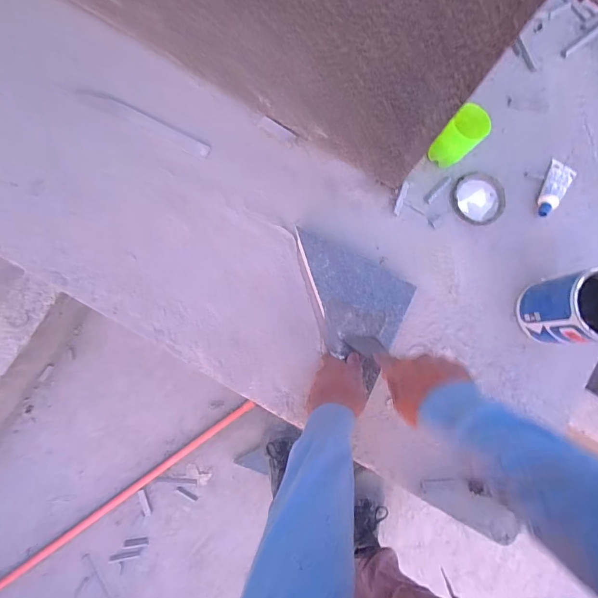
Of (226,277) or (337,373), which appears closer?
(337,373)

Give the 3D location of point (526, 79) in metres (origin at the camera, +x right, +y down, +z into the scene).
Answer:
(0.407, -0.393, 0.673)

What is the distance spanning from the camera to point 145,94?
612 mm

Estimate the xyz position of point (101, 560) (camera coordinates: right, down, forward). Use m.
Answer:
(-0.549, 0.726, 1.043)

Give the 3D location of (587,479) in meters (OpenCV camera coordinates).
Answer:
(0.207, 0.129, 0.269)

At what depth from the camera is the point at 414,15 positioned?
344 millimetres

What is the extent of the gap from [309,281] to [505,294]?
329 mm

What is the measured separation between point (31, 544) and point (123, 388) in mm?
491

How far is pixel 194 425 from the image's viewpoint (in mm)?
1112

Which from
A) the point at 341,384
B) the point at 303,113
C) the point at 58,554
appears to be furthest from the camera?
the point at 58,554

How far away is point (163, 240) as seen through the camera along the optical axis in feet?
1.927

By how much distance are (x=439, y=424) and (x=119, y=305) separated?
47.0cm

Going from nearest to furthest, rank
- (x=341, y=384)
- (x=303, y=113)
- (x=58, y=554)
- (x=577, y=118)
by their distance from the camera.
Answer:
(x=341, y=384)
(x=303, y=113)
(x=577, y=118)
(x=58, y=554)

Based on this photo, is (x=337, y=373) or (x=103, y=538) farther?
(x=103, y=538)

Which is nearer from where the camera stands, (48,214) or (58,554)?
(48,214)

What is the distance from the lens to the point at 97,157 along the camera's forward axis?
0.594m

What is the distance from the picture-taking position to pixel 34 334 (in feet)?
3.183

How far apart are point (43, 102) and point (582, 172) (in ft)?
3.011

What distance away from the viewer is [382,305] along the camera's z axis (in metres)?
0.578

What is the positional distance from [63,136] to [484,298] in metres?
0.721

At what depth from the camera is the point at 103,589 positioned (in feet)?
3.394

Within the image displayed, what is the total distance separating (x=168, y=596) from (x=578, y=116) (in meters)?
1.500

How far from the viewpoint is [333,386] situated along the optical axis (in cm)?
49.3
